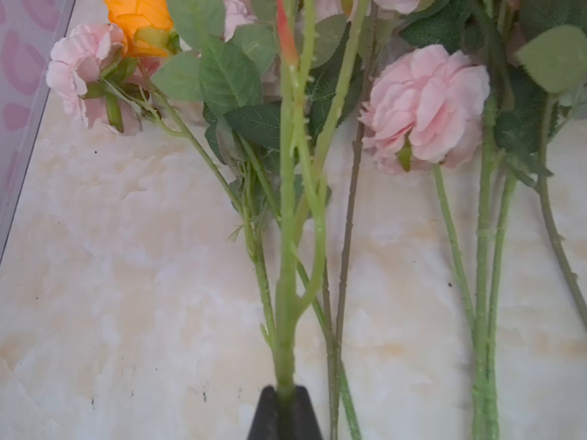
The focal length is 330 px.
To bring the pink peony at (86, 51) to the middle of the view, should the viewport pan left or right?
[A] left [B] right
=> [A]
Sorting the pink rose at (428, 95) and the pink peony at (86, 51) by pixel x in ascending order, which comes first, the pink peony at (86, 51) or the pink rose at (428, 95)?
[A] the pink rose [B] the pink peony
=> [B]
